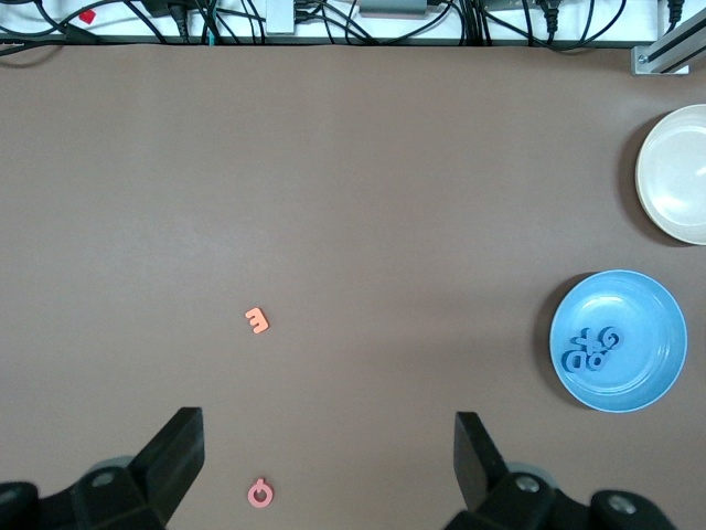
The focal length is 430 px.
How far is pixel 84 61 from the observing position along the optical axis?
22.81 inches

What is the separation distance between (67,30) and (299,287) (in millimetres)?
463

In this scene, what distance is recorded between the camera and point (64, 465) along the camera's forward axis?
571 millimetres

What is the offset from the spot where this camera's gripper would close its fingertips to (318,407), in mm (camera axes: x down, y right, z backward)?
(129, -43, -427)

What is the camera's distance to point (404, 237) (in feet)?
1.972

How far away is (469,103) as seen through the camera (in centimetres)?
61.0

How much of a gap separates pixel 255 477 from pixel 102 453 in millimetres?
209

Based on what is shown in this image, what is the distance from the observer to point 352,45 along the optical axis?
23.74 inches

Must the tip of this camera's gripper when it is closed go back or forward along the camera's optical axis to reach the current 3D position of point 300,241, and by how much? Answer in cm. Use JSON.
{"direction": "forward", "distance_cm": 42.8}

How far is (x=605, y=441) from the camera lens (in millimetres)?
615

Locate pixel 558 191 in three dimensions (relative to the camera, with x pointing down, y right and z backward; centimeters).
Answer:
(-11.3, 29.3, -61.6)

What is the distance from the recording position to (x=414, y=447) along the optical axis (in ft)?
1.963

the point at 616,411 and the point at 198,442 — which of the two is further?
the point at 616,411

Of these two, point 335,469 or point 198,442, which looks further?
point 335,469

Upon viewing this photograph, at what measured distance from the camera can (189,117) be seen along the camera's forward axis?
58.6 centimetres

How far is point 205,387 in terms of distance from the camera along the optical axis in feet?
1.911

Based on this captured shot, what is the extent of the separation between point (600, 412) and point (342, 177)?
1.649 ft

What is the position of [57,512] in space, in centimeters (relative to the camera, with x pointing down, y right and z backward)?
(5.7, -7.0, -10.0)

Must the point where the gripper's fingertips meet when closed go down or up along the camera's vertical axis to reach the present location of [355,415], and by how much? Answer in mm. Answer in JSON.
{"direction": "down", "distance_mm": 141}

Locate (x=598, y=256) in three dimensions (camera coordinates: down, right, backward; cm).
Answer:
(-1.9, 35.2, -61.8)

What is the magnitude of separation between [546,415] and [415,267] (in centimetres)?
28.5

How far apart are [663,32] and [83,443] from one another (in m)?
1.001

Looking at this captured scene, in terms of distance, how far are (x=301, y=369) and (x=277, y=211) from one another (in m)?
0.220

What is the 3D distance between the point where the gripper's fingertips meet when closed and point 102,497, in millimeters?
83
